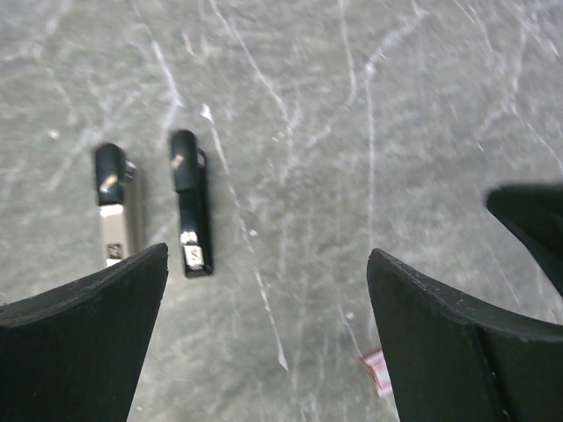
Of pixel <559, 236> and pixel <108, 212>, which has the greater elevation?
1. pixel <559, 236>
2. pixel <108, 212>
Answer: 1. pixel <559, 236>
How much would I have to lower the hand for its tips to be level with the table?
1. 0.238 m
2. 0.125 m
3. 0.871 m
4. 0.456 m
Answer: 1. 0.238 m
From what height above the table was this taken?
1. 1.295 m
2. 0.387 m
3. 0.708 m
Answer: 2. 0.387 m
